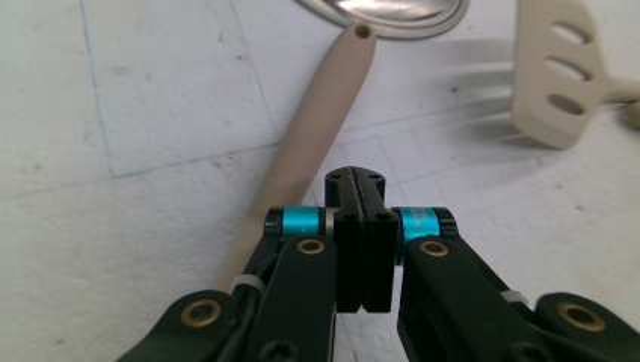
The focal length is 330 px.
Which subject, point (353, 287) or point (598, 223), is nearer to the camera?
point (353, 287)

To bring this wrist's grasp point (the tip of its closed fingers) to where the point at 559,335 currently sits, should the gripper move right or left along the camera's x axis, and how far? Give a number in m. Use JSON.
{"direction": "right", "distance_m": 0.028}

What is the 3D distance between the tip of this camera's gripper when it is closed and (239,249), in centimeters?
4.0

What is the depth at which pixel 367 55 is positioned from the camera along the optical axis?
0.536 ft

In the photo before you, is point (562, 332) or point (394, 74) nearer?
point (562, 332)

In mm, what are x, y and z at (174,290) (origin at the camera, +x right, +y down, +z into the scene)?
(-48, 37, 108)

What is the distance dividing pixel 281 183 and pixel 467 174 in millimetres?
96

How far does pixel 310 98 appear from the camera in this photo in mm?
145

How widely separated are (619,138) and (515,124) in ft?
0.374

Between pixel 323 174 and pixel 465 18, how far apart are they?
6.16 inches

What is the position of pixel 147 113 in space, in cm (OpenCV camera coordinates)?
(-6.9, -2.7, 13.0)

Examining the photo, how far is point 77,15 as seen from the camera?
13.9 centimetres

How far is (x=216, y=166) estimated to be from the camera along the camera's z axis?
129 millimetres

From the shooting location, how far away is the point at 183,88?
138 mm

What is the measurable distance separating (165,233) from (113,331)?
3.3cm

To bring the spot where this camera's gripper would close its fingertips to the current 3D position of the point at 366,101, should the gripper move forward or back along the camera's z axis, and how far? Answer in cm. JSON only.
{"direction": "forward", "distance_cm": 4.8}

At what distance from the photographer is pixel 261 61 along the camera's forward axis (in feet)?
0.508

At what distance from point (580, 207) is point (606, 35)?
0.548ft

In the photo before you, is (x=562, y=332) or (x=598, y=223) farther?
(x=598, y=223)

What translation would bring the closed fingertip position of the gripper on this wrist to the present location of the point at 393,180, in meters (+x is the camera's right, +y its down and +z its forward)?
(0.023, -0.008, 0.034)

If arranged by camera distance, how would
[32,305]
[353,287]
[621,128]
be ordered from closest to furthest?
[353,287] < [32,305] < [621,128]

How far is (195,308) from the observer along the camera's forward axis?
0.179ft

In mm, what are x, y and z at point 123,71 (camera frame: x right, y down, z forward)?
(-81, -45, 134)

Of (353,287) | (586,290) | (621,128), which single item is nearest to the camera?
(353,287)

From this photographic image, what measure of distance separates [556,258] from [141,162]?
187 mm

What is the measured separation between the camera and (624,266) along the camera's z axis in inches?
6.42

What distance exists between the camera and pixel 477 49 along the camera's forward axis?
20.1cm
